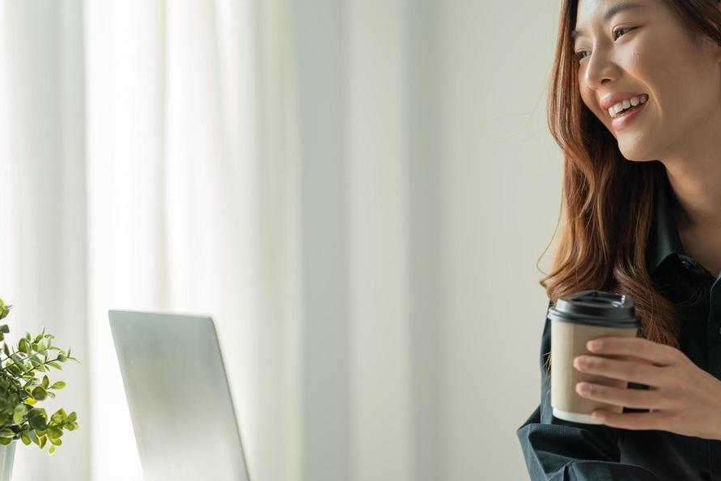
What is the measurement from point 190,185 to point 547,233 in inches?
37.2

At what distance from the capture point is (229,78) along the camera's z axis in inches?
102

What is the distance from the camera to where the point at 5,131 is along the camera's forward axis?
84.0 inches

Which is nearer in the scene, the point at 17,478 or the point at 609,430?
the point at 609,430

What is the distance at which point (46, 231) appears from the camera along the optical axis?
217cm

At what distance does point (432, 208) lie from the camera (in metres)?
3.05

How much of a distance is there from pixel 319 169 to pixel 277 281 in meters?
0.36

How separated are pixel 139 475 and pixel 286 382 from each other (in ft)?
1.61

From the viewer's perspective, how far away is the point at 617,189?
5.52 feet

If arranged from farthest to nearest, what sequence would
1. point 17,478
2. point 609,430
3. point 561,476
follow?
point 17,478
point 609,430
point 561,476

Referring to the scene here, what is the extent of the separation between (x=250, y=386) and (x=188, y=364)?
159 centimetres

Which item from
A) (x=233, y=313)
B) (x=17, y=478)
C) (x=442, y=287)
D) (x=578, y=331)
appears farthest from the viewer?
(x=442, y=287)

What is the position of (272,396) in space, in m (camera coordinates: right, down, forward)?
(-0.21, 0.36, 2.62)

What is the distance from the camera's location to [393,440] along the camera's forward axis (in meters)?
2.93

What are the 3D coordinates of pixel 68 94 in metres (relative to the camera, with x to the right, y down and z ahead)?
(-0.57, -0.29, 2.25)

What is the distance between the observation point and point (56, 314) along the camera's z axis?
2.17m

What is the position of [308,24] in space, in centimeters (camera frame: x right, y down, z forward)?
(-13, -54, 283)

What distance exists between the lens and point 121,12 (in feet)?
7.83

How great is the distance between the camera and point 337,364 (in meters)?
2.90

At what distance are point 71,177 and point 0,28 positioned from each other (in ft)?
1.00

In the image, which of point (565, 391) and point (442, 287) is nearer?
point (565, 391)

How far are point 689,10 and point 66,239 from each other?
127 cm
